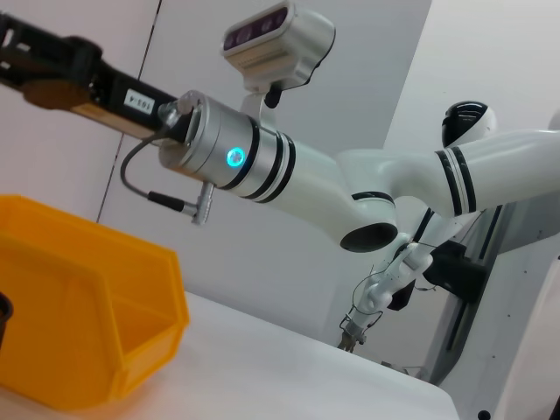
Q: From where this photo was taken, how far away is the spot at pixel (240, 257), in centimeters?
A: 84.3 centimeters
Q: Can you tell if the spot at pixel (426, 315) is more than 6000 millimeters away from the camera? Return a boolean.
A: false
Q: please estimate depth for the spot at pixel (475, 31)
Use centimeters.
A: 236.7 centimeters
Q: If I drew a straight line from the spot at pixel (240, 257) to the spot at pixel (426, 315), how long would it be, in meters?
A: 1.879 meters
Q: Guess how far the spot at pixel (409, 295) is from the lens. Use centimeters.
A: 202.0 centimeters
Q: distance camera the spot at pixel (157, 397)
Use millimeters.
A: 483 millimeters
